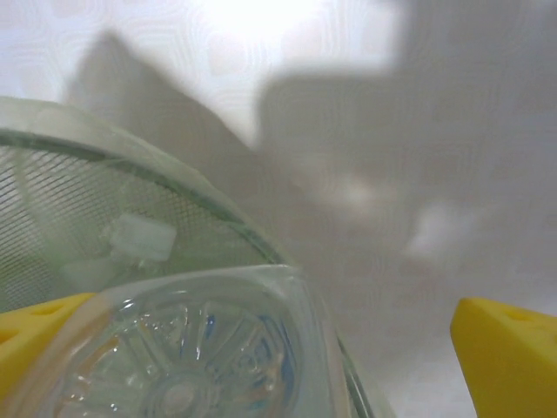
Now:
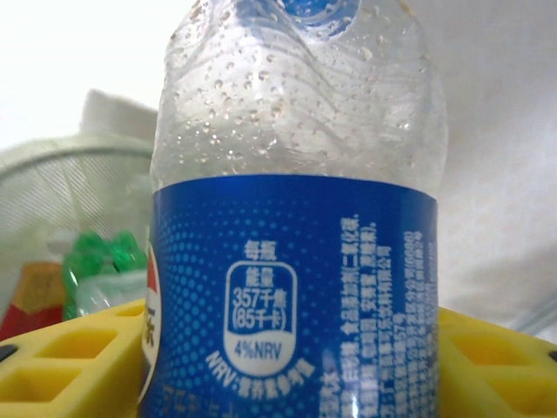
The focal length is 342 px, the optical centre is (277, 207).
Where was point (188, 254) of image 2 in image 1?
moved
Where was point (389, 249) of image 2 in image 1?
out of view
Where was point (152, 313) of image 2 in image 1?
on the gripper
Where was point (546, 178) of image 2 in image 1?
out of view
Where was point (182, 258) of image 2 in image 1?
moved
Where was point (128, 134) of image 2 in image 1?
[144, 125]
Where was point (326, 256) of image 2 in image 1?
out of view
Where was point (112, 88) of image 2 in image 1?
[145, 39]
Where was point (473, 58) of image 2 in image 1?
out of view
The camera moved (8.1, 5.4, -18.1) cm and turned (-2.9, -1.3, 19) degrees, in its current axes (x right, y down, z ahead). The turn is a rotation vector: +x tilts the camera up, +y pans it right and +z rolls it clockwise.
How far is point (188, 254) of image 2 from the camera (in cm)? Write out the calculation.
Same point in image 1: it moved, so can't triangulate
Depth by eye ≈ 5.7 cm
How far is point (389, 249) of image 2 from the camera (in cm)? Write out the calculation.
Same point in image 1: out of view, so can't triangulate
Depth by eye ≈ 5.8 cm
